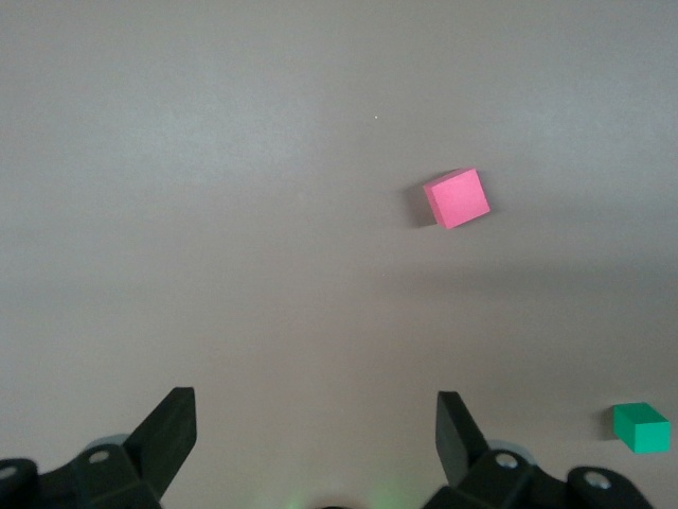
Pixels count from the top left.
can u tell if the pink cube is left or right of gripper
Right.

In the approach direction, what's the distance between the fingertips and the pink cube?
37 centimetres.

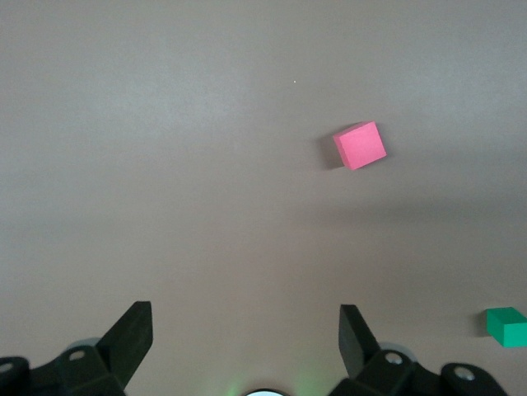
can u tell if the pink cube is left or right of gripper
Right.

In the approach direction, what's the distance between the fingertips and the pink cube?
35 centimetres.

